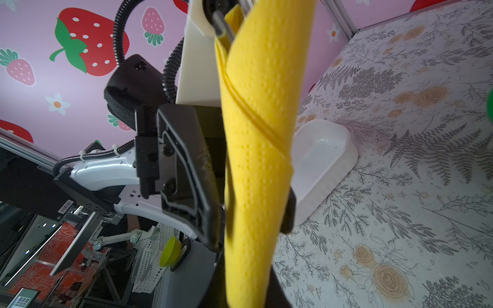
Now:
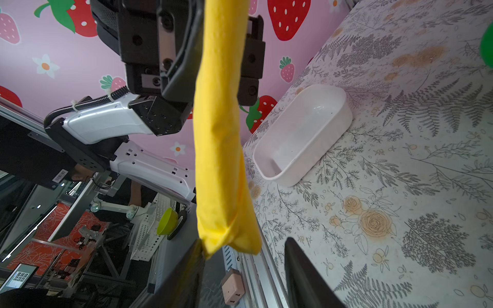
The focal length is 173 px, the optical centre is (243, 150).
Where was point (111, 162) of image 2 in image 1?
[115, 205]
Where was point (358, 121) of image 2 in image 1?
[364, 159]
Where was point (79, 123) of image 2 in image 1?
[85, 175]
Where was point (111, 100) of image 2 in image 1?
[116, 154]
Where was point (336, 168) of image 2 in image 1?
[343, 210]
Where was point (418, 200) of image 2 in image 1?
[435, 259]
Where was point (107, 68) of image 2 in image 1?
hidden
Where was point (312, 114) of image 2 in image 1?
[316, 147]
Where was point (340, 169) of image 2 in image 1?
[348, 211]
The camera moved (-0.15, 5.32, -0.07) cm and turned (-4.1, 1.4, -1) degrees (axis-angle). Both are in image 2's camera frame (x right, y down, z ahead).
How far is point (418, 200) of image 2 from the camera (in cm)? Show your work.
Same point in image 1: (435, 259)
Lens distortion: small, but non-square pixels can throw off triangulation
Depth by eye ≈ 23.2 cm
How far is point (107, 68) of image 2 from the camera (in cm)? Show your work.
Same point in image 1: hidden, so can't triangulate
Depth by eye ≈ 56.1 cm
